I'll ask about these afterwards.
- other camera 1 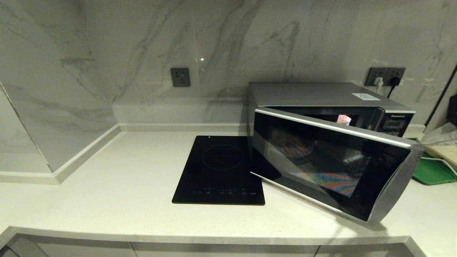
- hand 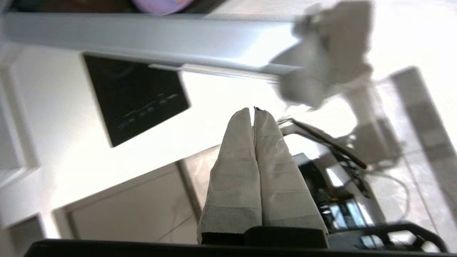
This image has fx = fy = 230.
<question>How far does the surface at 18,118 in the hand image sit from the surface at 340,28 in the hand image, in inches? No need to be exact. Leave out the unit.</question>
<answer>45</answer>
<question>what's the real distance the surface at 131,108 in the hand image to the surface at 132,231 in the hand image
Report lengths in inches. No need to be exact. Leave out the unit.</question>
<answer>35</answer>
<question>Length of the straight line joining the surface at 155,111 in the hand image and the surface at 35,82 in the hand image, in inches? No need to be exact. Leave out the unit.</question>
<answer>23</answer>
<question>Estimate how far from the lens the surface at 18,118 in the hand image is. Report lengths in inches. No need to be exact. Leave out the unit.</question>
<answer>35</answer>
